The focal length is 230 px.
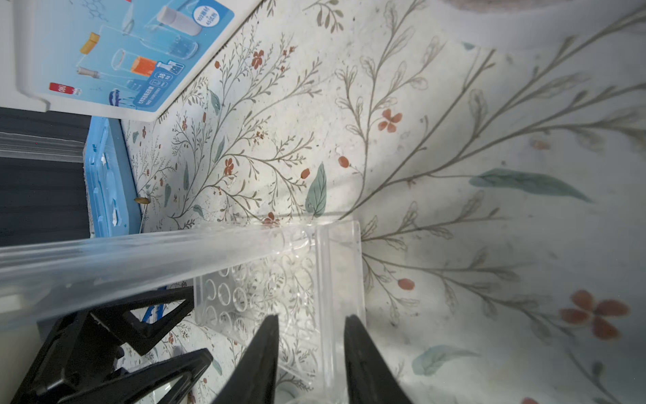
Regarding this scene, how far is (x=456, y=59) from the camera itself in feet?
0.340

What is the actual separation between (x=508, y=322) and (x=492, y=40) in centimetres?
10.6

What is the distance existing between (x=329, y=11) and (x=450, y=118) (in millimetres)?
99

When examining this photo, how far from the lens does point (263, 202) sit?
0.183 m

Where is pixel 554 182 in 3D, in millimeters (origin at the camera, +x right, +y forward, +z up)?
(84, 88, 7)

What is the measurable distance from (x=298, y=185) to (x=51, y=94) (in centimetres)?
25.8

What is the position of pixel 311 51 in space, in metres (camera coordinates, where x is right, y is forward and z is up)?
(-0.008, 0.150, 0.094)

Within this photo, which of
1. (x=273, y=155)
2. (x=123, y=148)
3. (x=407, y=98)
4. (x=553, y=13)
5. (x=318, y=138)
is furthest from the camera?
(x=123, y=148)

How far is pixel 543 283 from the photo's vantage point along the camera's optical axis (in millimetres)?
91

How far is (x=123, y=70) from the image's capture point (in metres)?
0.195

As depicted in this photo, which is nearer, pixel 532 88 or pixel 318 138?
pixel 532 88

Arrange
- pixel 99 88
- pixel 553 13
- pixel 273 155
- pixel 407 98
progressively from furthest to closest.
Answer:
pixel 99 88
pixel 273 155
pixel 407 98
pixel 553 13

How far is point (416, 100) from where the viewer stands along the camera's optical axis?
11.4 centimetres

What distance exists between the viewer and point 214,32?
0.182m

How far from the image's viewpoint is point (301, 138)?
0.520 feet

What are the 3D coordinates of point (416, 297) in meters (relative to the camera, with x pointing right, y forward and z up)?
(0.046, 0.118, -0.045)

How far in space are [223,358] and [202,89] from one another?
0.849 ft

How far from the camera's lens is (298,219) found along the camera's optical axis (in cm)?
16.2

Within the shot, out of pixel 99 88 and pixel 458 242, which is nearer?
pixel 458 242

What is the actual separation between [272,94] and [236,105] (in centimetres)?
4.7

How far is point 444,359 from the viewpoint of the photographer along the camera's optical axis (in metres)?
0.112

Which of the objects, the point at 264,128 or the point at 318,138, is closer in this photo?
the point at 318,138

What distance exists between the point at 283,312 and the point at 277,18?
8.02 inches
